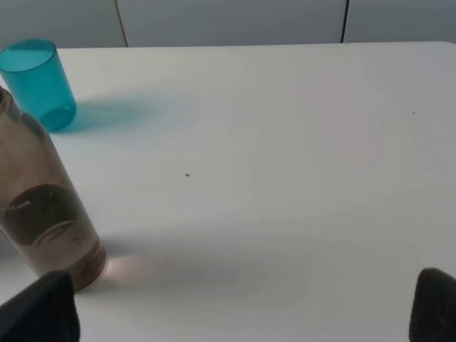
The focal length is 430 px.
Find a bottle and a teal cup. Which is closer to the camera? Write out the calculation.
Bottle: at (42, 206), depth: about 30.3 cm
Teal cup: at (36, 81), depth: about 49.4 cm
Depths: 30.3 < 49.4
Closer: bottle
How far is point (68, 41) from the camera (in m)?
0.807
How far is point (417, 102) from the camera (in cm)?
54.9
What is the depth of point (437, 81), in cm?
57.4
